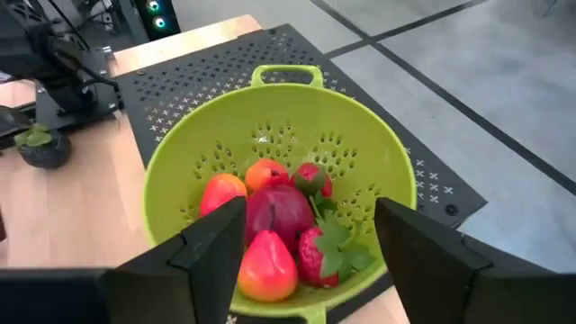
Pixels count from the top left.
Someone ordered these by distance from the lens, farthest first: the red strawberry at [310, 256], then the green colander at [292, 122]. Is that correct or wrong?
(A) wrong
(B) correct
A
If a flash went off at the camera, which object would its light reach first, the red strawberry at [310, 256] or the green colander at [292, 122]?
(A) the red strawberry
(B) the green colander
A
